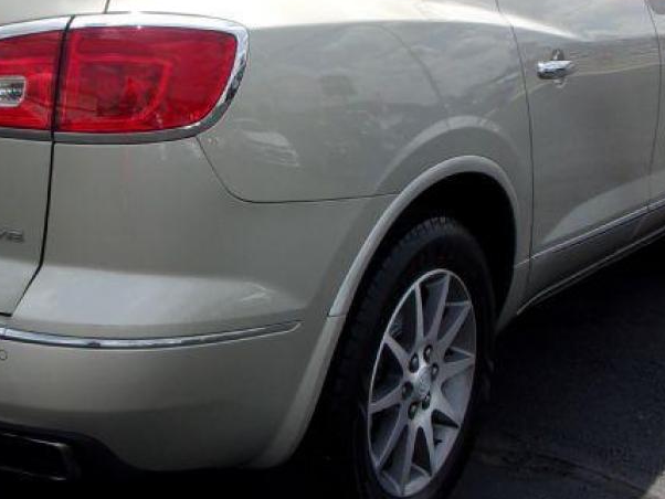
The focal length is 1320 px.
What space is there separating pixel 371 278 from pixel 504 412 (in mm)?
1420

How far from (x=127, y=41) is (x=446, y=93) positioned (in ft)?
3.02

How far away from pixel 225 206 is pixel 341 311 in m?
0.43

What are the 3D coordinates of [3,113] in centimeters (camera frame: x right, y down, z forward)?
(-62, -26, 243)

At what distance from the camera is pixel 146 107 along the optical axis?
7.92 ft

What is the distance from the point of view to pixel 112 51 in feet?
7.90

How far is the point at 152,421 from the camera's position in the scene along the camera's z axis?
250cm

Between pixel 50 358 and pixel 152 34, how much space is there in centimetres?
63

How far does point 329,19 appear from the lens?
2.76m

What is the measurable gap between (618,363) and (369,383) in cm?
192

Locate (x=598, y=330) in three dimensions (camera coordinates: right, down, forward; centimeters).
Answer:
(96, 29, 499)

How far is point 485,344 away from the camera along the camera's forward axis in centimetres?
348

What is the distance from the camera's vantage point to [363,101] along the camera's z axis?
2.81 meters

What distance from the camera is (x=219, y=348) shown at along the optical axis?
253cm

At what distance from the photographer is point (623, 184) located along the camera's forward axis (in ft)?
13.6

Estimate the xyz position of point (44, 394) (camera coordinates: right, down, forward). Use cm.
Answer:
(-53, 27, 241)

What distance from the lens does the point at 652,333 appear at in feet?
16.3

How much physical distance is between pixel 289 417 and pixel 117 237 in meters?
0.57
